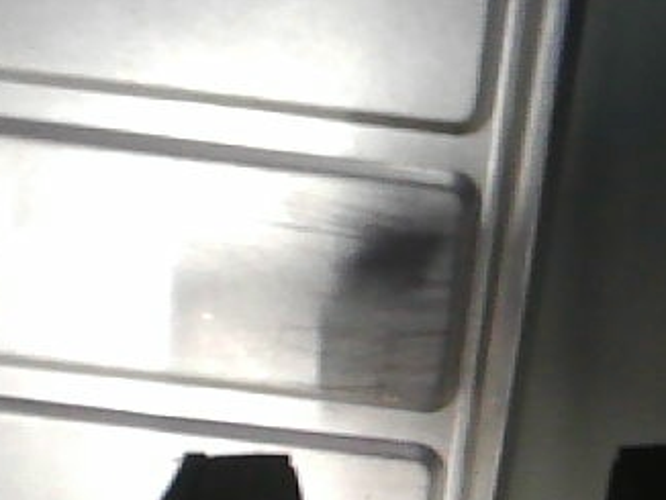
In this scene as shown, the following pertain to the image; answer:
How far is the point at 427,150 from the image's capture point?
5.71 inches

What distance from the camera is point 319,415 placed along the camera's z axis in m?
0.16

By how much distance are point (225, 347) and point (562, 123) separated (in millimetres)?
62

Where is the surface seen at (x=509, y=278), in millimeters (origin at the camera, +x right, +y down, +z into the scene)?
(26, 4, 148)

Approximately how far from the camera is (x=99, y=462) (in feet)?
0.55

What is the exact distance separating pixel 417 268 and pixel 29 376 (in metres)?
0.06

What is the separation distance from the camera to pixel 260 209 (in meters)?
0.15

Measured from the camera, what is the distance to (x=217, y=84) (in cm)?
14.6

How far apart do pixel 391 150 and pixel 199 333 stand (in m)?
0.04

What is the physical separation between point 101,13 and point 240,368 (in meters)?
0.06

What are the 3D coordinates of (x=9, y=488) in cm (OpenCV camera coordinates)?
(-5.2, 3.9, 17.0)

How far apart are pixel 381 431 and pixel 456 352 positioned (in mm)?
18

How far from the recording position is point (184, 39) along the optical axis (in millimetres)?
145

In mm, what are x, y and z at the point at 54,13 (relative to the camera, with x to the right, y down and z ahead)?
(-39, -34, 147)

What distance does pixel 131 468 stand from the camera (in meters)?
0.17

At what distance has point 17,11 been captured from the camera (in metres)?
0.15

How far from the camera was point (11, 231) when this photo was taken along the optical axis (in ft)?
0.52

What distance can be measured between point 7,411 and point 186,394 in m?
0.03
